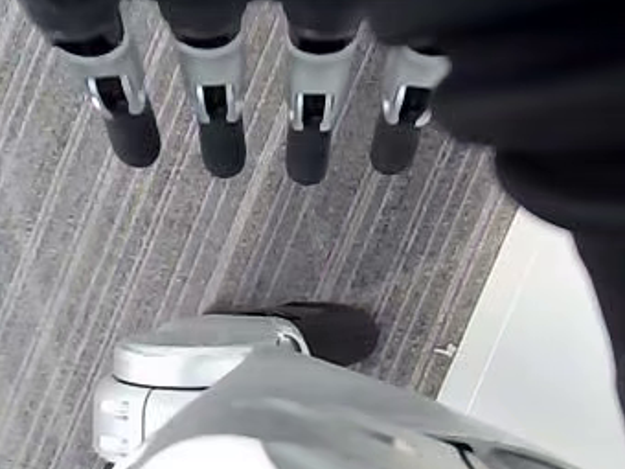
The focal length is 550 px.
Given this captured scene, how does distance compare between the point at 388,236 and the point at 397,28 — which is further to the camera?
the point at 388,236

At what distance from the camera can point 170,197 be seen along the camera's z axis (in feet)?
1.93

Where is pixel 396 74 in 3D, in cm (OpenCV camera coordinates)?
(2.2, -4.2, 14.5)

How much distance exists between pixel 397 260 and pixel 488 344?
4.93 inches

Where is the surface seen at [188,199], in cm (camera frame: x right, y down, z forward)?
(-13.1, -3.7, 58.9)

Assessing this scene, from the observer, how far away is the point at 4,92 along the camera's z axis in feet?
1.91

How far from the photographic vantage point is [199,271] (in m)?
0.59

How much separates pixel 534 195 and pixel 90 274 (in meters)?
0.59

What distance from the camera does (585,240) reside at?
2.68 inches

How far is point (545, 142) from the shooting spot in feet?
0.21

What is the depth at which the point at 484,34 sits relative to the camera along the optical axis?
0.06 metres

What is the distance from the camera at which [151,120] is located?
0.17 meters

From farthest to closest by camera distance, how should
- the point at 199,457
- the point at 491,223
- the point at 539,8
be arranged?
the point at 491,223
the point at 199,457
the point at 539,8

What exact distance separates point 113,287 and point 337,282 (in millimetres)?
241

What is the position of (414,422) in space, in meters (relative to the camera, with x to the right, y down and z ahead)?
(0.028, 0.050, 0.149)

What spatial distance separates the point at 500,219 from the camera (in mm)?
585

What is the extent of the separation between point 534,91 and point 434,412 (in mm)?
123

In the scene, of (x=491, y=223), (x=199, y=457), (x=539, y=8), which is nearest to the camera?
(x=539, y=8)

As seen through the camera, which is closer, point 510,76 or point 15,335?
point 510,76

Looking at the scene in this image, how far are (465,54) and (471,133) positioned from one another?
0.036 feet

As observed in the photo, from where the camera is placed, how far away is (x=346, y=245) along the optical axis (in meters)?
0.59

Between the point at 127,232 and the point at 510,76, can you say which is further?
the point at 127,232

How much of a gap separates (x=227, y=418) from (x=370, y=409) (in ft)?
0.15
